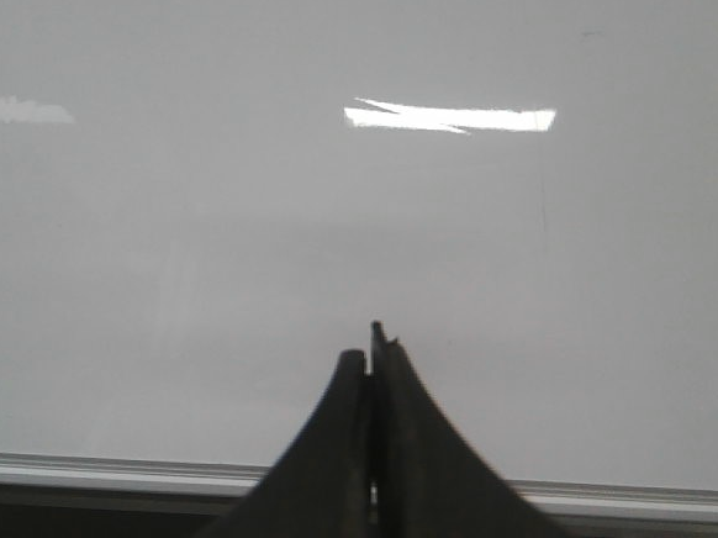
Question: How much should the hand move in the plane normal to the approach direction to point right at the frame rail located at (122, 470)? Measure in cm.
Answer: 14.7 cm left / 19.0 cm down

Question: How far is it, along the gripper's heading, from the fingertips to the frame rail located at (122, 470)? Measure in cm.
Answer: 19.0 cm

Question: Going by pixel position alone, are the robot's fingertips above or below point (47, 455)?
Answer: above

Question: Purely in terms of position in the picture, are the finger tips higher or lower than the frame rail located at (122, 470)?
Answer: higher

